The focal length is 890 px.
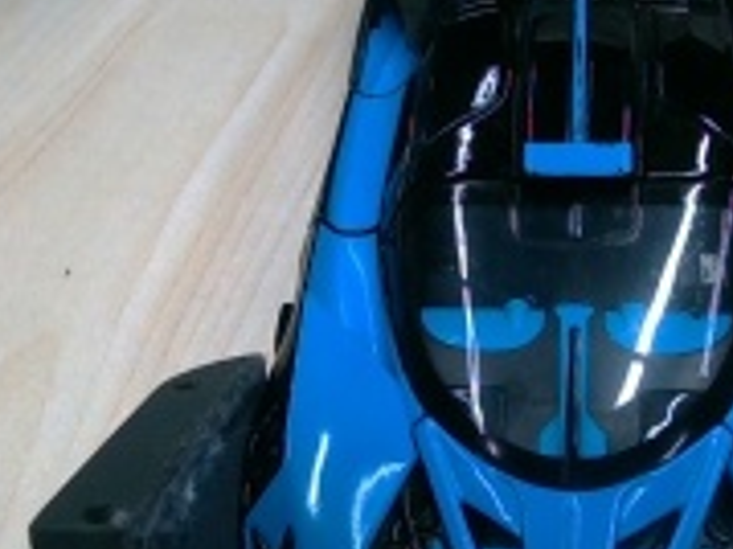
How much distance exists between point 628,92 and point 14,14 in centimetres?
13.7

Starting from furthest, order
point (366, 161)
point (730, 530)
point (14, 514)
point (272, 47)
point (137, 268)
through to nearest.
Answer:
point (272, 47), point (137, 268), point (14, 514), point (366, 161), point (730, 530)

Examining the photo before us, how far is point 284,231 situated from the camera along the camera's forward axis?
0.14 metres

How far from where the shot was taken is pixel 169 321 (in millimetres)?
135

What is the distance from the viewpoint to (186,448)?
0.250 ft

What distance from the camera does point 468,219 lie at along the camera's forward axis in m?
0.09

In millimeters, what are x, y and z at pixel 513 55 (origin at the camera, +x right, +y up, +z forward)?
(16, 23, 95)

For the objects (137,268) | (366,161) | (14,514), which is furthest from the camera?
(137,268)

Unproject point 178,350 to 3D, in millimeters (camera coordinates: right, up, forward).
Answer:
(-26, -11, 132)

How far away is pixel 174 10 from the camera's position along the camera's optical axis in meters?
0.18

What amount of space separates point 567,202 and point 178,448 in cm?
4.3

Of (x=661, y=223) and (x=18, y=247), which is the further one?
(x=18, y=247)

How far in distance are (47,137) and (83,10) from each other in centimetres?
3.3

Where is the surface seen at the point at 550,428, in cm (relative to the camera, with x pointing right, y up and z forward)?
(1.6, -1.4, 7.7)

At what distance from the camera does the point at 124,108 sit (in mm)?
164

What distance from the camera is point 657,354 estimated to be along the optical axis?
0.08 m

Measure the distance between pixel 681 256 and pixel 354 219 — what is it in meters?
0.03

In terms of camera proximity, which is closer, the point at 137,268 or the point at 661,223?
the point at 661,223

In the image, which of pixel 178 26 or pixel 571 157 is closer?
pixel 571 157

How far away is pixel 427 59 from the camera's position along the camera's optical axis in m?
0.10

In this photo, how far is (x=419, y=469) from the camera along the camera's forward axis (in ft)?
0.25

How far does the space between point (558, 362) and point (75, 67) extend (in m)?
0.12
